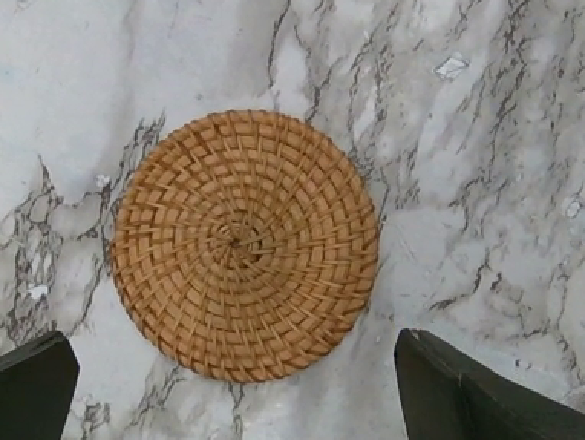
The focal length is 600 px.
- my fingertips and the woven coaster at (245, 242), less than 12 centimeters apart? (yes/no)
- Yes
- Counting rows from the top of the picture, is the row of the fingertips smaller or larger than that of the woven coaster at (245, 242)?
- Larger
